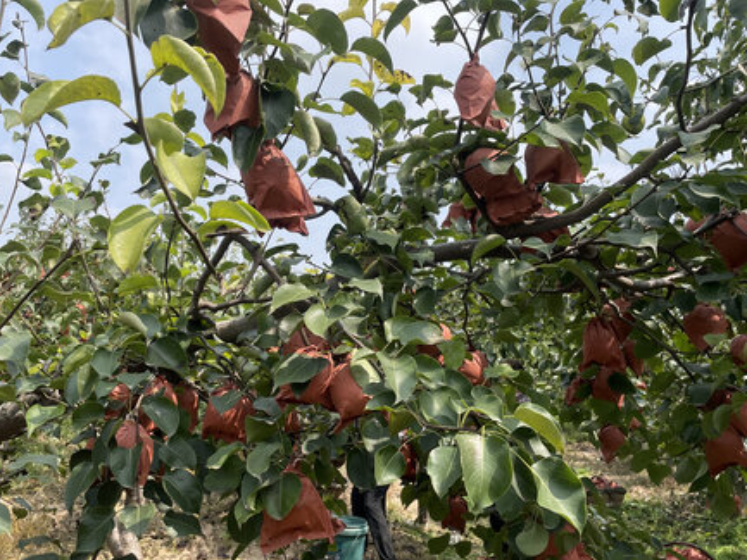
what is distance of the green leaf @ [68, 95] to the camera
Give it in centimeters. Estimated at 114 cm.
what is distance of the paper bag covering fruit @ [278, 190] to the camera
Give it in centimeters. Estimated at 158 cm.
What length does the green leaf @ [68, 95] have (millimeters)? I'd say 110 mm.
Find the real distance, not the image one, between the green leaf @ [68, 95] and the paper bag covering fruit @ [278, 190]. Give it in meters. They're about 0.49 m apart.
